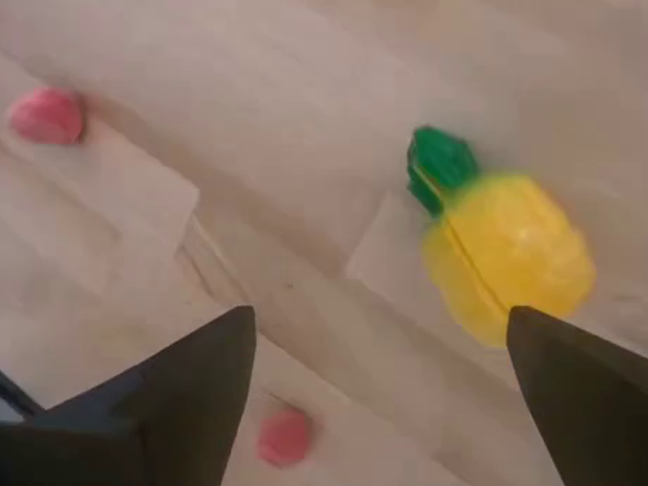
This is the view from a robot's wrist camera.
- How far away does the surface at (x=264, y=228) sit from the point where this was shot?
[A] 13 cm [B] 8 cm [C] 21 cm
- C
- What's the distance from my viewpoint to the surface at (x=292, y=231)?
[A] 10 cm [B] 2 cm [C] 5 cm [D] 21 cm
- D
- Estimate depth: the surface at (x=6, y=304).
[A] 7 cm [B] 30 cm [C] 15 cm
- B
- Say how far the surface at (x=483, y=69) is from the surface at (x=264, y=228).
[A] 22 cm [B] 11 cm [C] 3 cm [D] 6 cm
- B
- Does the gap between the lens and the surface at (x=483, y=69) exceed 8 cm?
[A] No [B] Yes
- B
- What is the depth value of the surface at (x=292, y=193)?
[A] 5 cm [B] 10 cm [C] 20 cm [D] 39 cm
- C
- Given 43 cm, is the surface at (x=506, y=447) nearer the camera than that?
[A] Yes [B] No
- A
